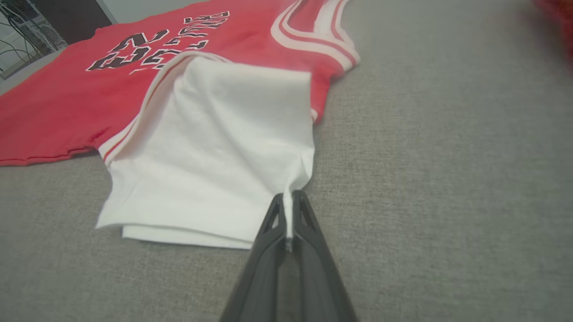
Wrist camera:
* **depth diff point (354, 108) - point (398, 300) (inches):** 2.0
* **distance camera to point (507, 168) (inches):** 3.5
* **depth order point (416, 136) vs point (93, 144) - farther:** point (93, 144)
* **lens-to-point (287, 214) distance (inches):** 3.3
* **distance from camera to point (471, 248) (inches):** 3.0
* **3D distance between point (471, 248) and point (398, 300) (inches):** 1.3
